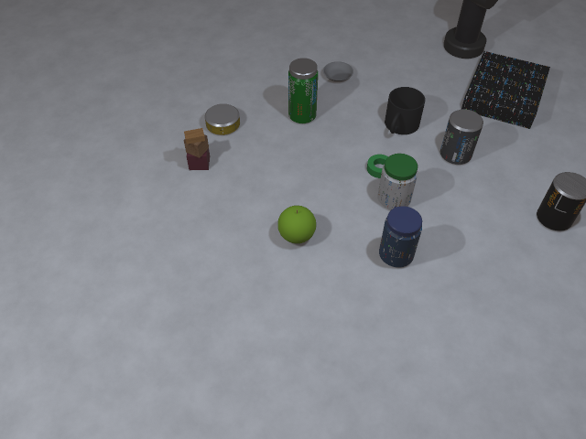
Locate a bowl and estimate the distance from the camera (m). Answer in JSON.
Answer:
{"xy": [338, 71], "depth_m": 1.560}

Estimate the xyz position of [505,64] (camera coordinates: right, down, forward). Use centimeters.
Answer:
(55.2, -40.3, 150.9)

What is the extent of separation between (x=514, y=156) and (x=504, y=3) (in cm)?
67.4

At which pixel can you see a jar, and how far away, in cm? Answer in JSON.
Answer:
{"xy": [397, 181], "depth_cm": 118.8}

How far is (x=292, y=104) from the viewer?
1394 mm

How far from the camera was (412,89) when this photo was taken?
1.401 m

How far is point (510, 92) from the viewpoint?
1.438 meters

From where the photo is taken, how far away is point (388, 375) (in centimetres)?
102.3

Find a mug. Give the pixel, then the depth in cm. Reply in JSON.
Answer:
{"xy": [404, 117], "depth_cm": 136.9}

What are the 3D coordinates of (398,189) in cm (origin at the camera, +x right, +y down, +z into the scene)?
(21.9, -6.2, 120.2)

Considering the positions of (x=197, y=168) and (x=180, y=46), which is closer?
(x=197, y=168)

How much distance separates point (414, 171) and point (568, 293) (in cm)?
37.8

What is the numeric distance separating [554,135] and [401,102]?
1.228ft

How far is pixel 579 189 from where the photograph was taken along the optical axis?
115.3 cm

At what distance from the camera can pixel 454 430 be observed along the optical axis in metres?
0.964

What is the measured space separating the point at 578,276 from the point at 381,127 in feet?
1.828

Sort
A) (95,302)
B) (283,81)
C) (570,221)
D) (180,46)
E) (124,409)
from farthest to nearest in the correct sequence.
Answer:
(180,46)
(283,81)
(570,221)
(95,302)
(124,409)

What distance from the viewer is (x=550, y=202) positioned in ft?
3.890

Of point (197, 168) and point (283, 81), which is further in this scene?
point (283, 81)

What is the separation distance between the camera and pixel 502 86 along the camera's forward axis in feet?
4.768
